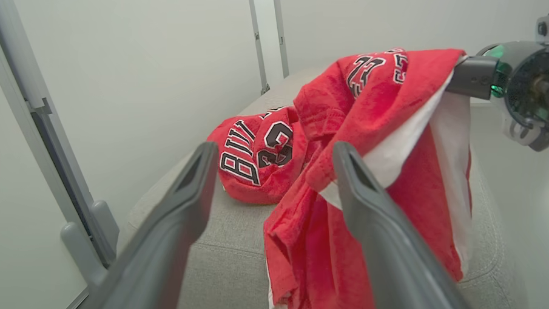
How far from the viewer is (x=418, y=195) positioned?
0.21 meters

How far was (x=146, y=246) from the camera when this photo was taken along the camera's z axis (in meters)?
0.07

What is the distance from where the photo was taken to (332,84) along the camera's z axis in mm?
209

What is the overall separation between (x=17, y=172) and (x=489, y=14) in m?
1.38

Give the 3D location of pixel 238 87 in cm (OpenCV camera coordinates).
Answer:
(-15.8, -29.7, 129.7)

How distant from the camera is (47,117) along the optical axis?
601 millimetres

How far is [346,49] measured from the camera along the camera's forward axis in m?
1.20

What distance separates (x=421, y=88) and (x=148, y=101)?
81.9cm

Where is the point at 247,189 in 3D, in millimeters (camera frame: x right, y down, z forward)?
(-34, 45, 389)

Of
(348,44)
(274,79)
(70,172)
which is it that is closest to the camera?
(70,172)

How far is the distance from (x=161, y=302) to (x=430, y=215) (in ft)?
0.65

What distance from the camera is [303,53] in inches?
50.72

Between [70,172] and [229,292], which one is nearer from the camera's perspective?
[229,292]

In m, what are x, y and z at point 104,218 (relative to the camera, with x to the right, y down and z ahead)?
(-0.411, 0.153, 0.738)

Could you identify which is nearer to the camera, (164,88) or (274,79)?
(164,88)

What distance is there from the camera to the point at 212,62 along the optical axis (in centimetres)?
110.2

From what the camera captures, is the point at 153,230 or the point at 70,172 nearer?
the point at 153,230

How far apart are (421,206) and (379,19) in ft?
3.56

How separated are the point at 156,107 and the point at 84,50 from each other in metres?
0.25

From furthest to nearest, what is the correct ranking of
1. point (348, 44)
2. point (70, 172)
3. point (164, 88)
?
point (348, 44)
point (164, 88)
point (70, 172)

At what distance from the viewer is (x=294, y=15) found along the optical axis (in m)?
1.21

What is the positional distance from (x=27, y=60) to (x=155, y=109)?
0.34 metres

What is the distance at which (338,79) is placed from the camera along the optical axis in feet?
0.69
